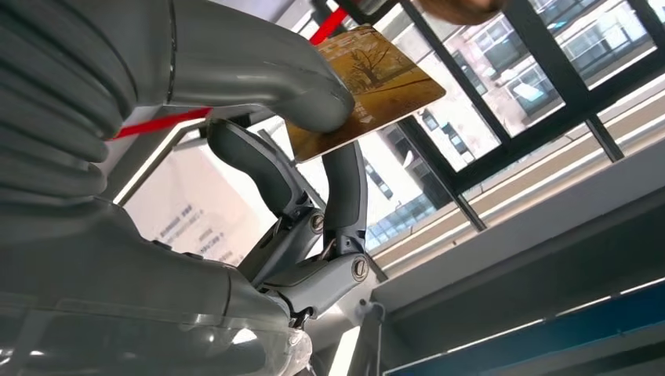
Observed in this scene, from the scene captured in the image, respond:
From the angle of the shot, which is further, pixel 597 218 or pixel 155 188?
pixel 155 188

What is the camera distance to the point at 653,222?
2499mm

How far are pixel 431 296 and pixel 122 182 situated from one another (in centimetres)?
361.9

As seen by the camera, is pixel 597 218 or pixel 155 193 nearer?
pixel 597 218

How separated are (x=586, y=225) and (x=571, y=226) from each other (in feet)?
0.330

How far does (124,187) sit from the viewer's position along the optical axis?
3843mm

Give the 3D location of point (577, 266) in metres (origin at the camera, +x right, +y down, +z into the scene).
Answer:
(2.015, 0.607, 2.737)

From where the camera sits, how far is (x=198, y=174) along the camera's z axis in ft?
11.095

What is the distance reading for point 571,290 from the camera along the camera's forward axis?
2.805 metres

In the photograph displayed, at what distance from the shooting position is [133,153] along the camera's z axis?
368.3 cm

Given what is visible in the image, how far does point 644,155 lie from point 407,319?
244.1cm

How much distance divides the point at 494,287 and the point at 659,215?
1307 mm

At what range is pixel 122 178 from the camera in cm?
381.5

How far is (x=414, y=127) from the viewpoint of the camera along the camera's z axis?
3.704m

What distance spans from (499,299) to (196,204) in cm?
307.1

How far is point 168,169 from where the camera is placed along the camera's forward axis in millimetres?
3530

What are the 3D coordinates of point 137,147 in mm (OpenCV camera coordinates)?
(-2109, -491, 3653)

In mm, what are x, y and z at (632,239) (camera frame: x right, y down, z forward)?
(2307, 358, 2561)

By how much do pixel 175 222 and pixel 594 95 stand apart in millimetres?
4200

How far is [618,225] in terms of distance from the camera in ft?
8.442
